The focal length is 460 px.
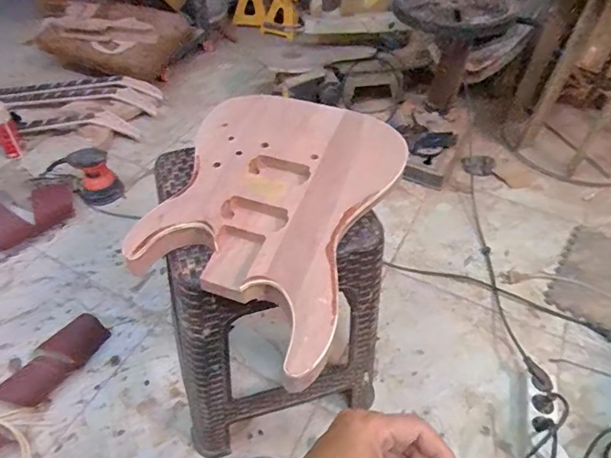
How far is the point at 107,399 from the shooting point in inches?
35.29

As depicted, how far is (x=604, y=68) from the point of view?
1.453m

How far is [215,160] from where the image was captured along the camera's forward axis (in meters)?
0.621

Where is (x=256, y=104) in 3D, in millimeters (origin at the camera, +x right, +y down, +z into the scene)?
(-80, -200, 726)

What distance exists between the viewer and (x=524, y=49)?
1437 millimetres

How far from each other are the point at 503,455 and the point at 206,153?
2.490 feet

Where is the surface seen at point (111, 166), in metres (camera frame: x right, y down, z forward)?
(-0.582, -0.187, 1.323)

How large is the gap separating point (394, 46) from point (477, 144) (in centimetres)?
41.9

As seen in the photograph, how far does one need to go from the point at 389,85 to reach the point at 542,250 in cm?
71.4

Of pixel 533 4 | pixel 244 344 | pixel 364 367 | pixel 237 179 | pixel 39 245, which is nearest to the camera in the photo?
pixel 237 179

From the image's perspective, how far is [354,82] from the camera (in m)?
1.557

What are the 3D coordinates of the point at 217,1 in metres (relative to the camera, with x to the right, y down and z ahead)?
(-0.376, -0.968, 1.913)

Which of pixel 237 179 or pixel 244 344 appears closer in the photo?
pixel 237 179

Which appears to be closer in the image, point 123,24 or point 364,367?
point 364,367

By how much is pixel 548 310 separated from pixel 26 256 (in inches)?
50.00

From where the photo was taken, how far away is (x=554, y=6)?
4.344ft

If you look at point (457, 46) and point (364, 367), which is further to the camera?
point (457, 46)

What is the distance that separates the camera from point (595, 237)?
1.217 m

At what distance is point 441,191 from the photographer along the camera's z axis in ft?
4.357

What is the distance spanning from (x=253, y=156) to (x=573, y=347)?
2.699 feet

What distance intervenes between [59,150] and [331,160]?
1.177m

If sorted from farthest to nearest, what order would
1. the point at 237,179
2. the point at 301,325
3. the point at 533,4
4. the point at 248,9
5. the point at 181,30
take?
1. the point at 248,9
2. the point at 181,30
3. the point at 533,4
4. the point at 237,179
5. the point at 301,325

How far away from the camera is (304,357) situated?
0.441 metres
